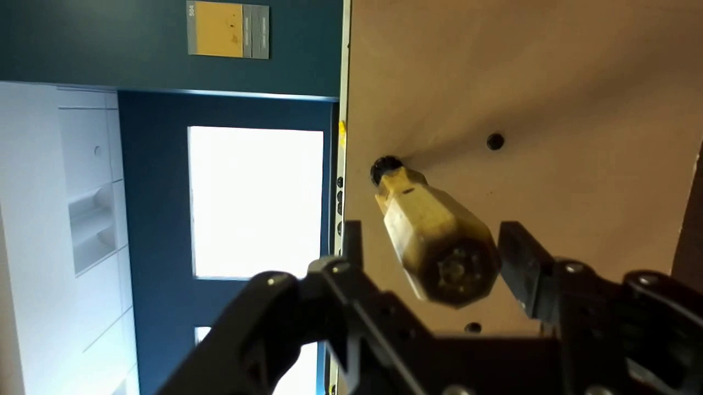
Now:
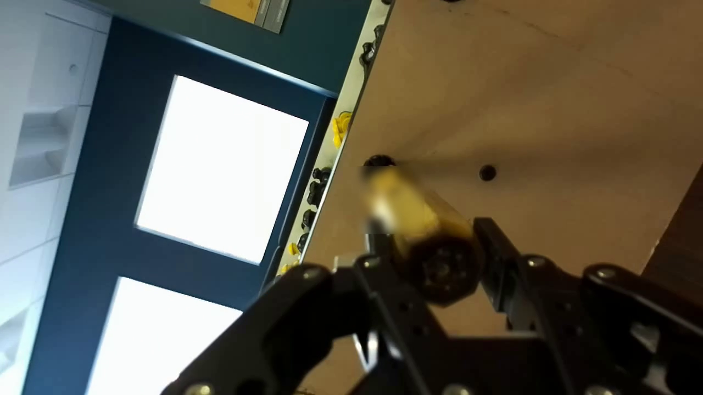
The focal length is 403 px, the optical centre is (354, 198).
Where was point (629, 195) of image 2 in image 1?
[653, 117]
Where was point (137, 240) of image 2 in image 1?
[201, 289]
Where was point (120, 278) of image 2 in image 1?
[196, 329]
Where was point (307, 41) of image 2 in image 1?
[297, 56]
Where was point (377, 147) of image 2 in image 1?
[379, 150]
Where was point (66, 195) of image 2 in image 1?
[127, 265]
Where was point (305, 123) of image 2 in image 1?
[320, 133]
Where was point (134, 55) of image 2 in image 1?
[147, 121]
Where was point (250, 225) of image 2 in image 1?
[298, 245]
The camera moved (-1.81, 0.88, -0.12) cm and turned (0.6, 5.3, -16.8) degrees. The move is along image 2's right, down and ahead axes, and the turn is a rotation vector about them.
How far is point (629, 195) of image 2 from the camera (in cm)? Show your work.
Match in image 1: (653, 117)
Lens distortion: small
With the camera's turn undone = (653, 117) rotated by (-0.6, -5.3, 16.8) degrees = (608, 205)
Shift in x = 608 - 629 = -21 px
Pixels from centre = 608 - 354 = 254 px
Depth = (focal length · move right - pixels from centre · move ahead) / shift = (403 · (-1.81) - 254 · (-0.12)) / (-21) = (-729.43 - (-30.48)) / (-21) = -698.95 / (-21) = 33.3 cm
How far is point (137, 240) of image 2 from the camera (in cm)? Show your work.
Match in image 1: (201, 289)
Lens distortion: small
With the camera's turn undone = (201, 289) rotated by (-0.6, -5.3, 16.8) degrees = (135, 242)
Shift in x = 135 - 137 = -2 px, too small to triangulate
Estimated depth ≈ 291.0 cm
